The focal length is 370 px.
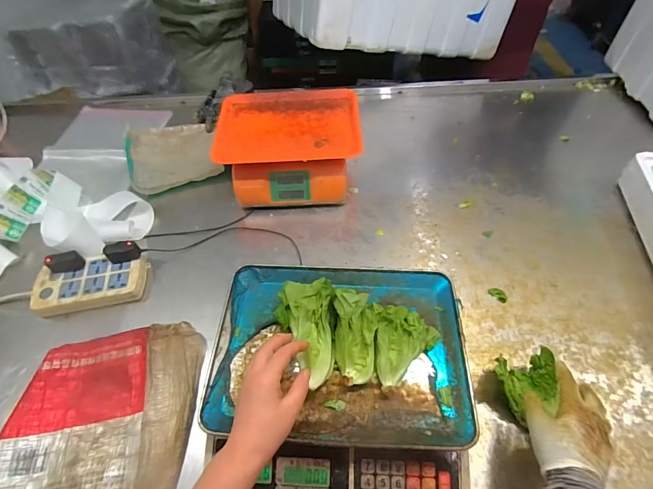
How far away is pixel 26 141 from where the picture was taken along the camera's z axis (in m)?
0.982

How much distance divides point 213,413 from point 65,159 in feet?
2.592

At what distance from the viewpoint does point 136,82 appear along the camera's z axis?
1.204 m

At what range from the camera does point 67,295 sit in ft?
2.070

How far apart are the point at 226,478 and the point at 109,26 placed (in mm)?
1223

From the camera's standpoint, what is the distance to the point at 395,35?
3.200 ft

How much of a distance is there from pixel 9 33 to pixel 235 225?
0.935 meters

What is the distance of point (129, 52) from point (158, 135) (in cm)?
41.5

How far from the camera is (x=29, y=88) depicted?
1100 millimetres

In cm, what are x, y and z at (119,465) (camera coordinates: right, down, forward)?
(-28.0, 30.0, 49.9)

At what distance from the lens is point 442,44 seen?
40.44 inches

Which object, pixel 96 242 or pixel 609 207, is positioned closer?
pixel 96 242

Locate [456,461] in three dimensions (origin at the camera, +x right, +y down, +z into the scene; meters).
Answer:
(0.153, 0.256, 0.434)

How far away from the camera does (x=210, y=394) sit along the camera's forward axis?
1.478ft

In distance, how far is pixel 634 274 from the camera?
66.2 centimetres

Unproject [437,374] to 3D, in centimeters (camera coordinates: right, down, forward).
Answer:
(14.3, 16.7, 47.1)

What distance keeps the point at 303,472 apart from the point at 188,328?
282 mm

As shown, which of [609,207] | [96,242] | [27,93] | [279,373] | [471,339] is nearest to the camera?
[279,373]

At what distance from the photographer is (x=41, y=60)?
44.30 inches

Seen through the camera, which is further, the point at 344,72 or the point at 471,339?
the point at 344,72

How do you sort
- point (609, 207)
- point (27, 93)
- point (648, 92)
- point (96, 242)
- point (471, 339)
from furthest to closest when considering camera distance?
point (27, 93) → point (648, 92) → point (609, 207) → point (96, 242) → point (471, 339)

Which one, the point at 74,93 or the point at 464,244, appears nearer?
the point at 464,244

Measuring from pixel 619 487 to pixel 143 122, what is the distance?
1.240m
